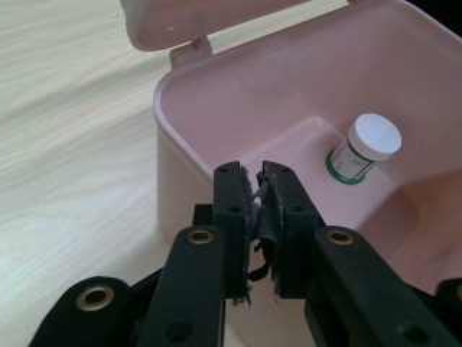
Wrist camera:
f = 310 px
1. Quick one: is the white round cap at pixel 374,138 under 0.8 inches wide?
No
